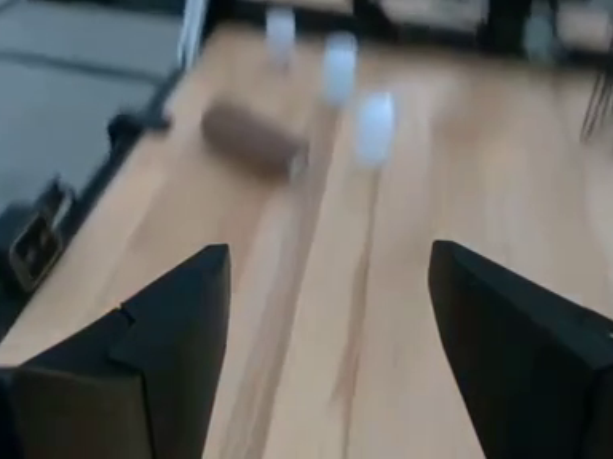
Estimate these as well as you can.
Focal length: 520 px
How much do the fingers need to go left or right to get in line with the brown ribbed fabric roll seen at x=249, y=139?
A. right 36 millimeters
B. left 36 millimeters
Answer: B.
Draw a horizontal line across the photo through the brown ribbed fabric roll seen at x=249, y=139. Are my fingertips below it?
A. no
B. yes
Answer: B.
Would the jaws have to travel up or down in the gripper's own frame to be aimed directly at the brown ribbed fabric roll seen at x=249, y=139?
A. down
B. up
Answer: A.
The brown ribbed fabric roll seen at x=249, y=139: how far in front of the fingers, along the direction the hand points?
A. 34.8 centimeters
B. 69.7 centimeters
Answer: A.
